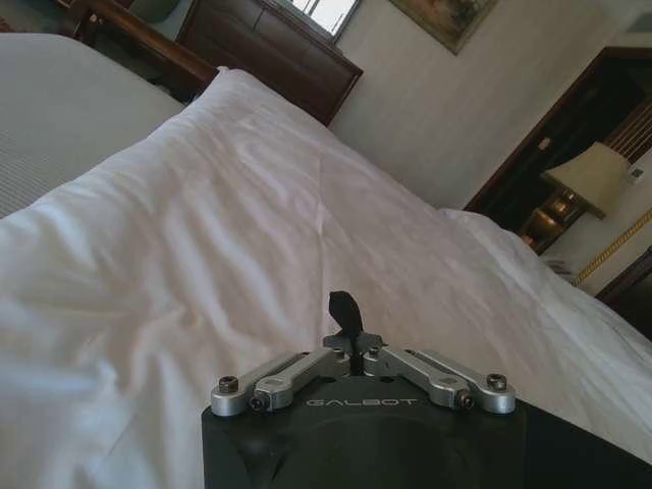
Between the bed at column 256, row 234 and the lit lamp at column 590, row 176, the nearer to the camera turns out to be the bed.
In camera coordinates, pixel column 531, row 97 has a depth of 3.3 m.
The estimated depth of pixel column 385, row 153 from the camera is 3.5 m.
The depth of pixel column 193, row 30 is 2.5 m.
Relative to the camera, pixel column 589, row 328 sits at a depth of 1.1 m.
